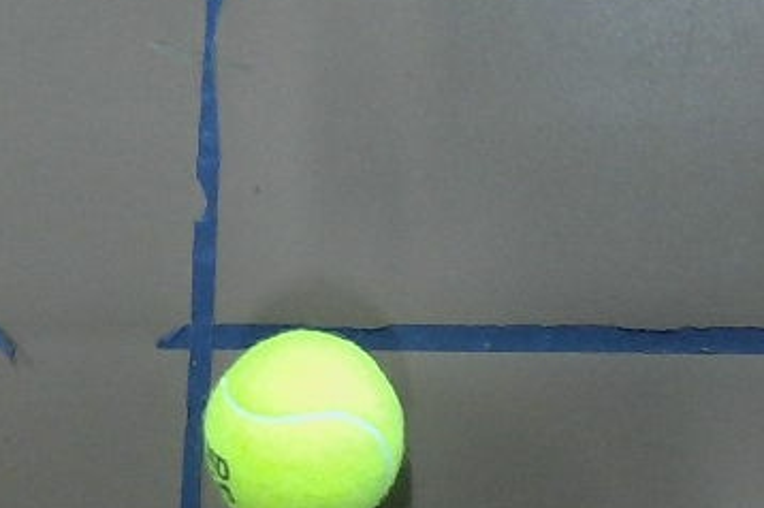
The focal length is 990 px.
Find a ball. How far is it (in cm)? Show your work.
Position in the image: (301, 415)
Edge pixels: (213, 480), (391, 391)
Size in the image = √((391 − 213)² + (480 − 391)²) = 199 px
True size ≈ 6.4 cm
Depth = focal length × true size ÷ size in the image = 990 × 6.4 ÷ 199 = 31.8 cm
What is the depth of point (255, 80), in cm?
39.3
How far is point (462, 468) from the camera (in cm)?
36.2
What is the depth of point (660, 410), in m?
0.351
